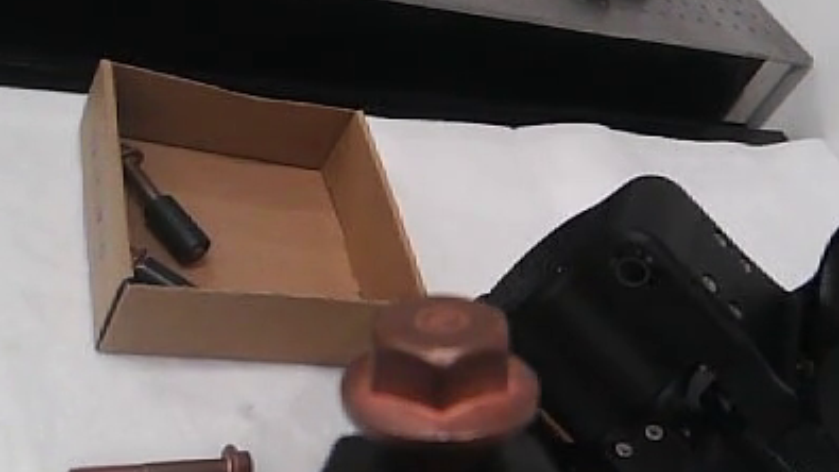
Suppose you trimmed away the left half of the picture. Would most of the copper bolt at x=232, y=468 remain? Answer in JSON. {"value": "no"}
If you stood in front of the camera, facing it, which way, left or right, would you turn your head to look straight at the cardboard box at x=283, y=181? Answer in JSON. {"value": "right"}
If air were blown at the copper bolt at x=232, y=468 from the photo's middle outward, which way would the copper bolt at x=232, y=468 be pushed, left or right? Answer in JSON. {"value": "left"}
